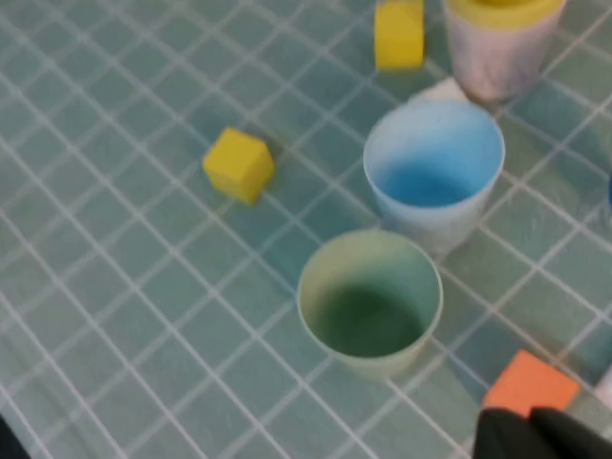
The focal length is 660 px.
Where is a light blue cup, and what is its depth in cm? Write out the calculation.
Pixel: (434, 153)
Edges: (369, 137), (487, 196)
Apparent size = sqrt((487 - 369)^2 + (196 - 137)^2) = 132 px
Physical size: about 7.7 cm
Distance from the camera = focal length * physical size / apparent size = 660 * 7.7 / 132 = 38.5 cm
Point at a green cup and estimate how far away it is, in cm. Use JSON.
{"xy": [371, 288], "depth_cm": 40.9}
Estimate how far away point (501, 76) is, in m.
0.439
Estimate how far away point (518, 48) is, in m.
0.415
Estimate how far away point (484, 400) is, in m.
0.378
